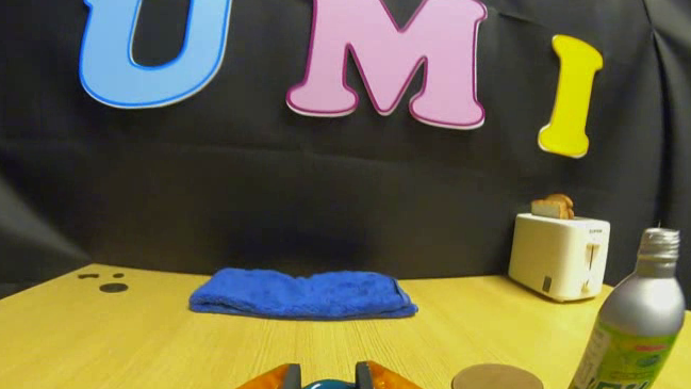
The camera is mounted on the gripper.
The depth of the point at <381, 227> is 0.660 metres.
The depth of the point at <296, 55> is 0.570 metres.
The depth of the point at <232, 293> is 0.496 metres.
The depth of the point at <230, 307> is 0.469 metres.
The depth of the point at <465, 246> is 0.694 metres.
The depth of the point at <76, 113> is 0.490 metres.
